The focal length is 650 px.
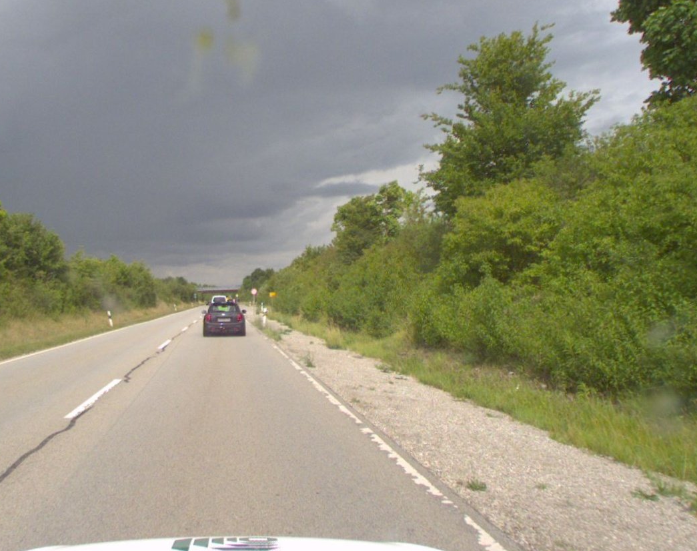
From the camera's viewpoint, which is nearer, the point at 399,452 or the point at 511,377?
the point at 399,452

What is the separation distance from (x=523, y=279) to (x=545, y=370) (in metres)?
5.55

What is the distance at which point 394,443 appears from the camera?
273 inches

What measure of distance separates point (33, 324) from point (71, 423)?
2635cm

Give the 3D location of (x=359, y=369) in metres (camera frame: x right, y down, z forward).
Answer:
(0.10, 2.19, 15.54)

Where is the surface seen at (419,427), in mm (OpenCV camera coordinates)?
(757, 1803, 8066)

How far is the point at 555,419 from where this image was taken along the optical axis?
902cm

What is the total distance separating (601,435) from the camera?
315 inches

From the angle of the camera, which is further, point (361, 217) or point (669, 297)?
point (361, 217)

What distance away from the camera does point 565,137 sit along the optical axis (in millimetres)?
23419

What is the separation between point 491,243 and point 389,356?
397cm

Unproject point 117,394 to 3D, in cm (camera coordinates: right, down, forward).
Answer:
(-381, 193, 1003)

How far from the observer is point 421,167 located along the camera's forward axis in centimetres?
2353

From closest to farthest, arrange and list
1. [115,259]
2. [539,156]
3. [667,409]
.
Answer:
[667,409] → [539,156] → [115,259]

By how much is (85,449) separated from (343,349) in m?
15.6

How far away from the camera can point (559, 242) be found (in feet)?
45.1

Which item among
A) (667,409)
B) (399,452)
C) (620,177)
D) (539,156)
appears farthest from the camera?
(539,156)

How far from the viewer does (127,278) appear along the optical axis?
74872mm

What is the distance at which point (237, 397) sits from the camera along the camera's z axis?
9.83 m

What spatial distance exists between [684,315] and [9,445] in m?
8.27

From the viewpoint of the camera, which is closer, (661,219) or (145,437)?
(145,437)

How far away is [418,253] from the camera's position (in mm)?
29935

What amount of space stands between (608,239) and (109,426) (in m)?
9.60
